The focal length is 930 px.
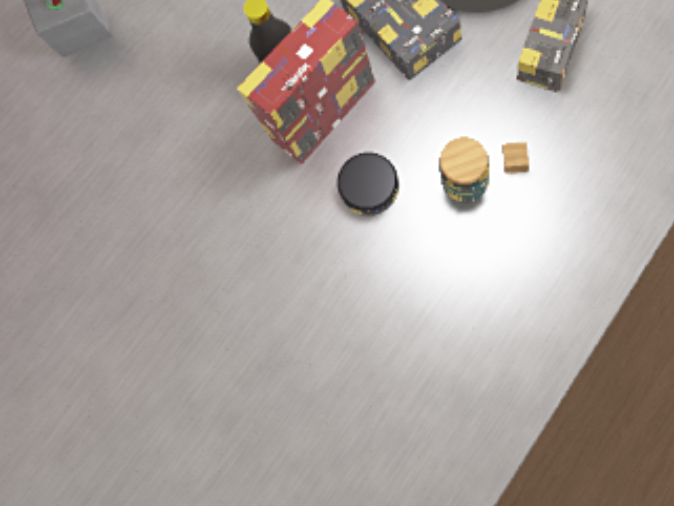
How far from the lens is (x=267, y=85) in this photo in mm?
1168

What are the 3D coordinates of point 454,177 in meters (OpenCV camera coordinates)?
(0.154, -0.099, 1.217)

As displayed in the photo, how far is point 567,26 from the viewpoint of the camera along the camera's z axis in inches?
49.92

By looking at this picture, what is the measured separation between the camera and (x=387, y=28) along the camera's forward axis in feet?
4.305

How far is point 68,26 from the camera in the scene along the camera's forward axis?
137.6cm

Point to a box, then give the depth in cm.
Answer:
[399, 13], 131.4 cm

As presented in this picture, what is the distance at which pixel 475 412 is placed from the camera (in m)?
1.254

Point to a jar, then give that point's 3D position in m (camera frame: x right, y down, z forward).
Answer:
[465,169], at (0.168, -0.110, 1.217)

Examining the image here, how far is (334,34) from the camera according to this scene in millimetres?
1169

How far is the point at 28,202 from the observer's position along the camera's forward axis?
1.409m

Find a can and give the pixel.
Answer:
(368, 183)

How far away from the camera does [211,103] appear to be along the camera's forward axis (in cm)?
140.0
